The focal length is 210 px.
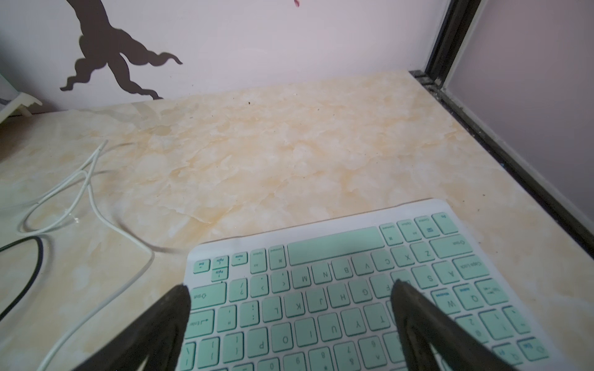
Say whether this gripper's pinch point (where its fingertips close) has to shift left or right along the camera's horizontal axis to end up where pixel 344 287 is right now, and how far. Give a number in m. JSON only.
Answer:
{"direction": "right", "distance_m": 0.042}

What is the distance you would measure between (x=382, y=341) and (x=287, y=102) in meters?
0.318

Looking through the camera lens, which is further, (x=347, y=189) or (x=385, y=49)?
(x=385, y=49)

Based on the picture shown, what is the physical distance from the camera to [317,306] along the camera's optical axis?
0.157m

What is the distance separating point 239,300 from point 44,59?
0.553m

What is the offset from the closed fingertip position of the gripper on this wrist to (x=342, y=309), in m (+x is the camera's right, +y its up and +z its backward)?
(0.039, -0.041, -0.061)

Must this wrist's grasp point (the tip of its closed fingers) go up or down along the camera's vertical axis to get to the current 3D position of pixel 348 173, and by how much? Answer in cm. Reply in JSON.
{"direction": "up", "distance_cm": 5.6}

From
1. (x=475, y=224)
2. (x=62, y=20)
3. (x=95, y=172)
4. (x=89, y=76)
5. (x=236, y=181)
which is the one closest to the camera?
(x=475, y=224)

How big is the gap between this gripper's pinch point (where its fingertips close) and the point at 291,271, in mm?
83

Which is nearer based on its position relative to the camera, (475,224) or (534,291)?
(534,291)

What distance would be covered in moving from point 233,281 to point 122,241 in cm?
12.9

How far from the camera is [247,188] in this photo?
24.2 cm

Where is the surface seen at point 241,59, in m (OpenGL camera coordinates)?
(-0.092, 0.214, -0.400)

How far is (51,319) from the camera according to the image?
17.1 centimetres

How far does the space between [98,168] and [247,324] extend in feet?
0.965

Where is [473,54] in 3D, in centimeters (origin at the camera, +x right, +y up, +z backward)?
(29.3, 18.3, -33.0)

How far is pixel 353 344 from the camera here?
141mm

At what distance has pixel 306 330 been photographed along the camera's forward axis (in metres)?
0.149

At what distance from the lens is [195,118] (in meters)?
0.350

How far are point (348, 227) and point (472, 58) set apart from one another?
35.1cm

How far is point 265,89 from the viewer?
1.303 ft

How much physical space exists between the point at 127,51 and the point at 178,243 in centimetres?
38.1

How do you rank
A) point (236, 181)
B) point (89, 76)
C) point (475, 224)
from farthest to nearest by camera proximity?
1. point (89, 76)
2. point (236, 181)
3. point (475, 224)

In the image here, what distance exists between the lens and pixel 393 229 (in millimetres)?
191

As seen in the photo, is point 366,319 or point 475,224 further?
point 475,224

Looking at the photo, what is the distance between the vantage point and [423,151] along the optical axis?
0.833 feet

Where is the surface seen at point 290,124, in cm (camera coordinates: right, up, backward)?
(0.1, 7.7, -31.7)
